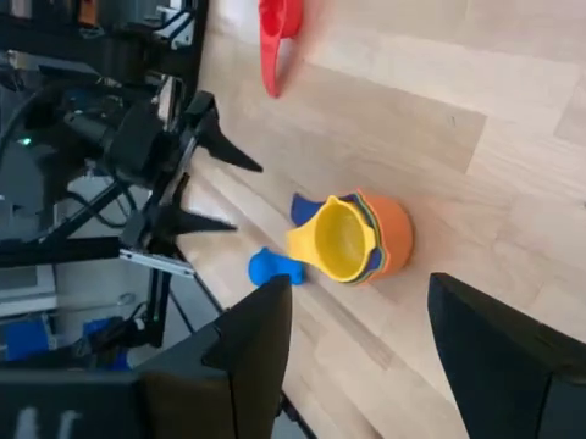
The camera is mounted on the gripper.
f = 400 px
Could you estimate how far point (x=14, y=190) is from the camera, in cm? 35.4 centimeters.
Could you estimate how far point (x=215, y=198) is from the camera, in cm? 68.3 centimeters.
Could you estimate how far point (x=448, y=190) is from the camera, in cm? 32.4 centimeters.
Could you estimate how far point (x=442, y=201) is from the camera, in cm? 32.8 centimeters.
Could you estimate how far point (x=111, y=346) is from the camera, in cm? 87.0 centimeters.
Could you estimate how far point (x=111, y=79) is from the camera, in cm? 63.7 centimeters.
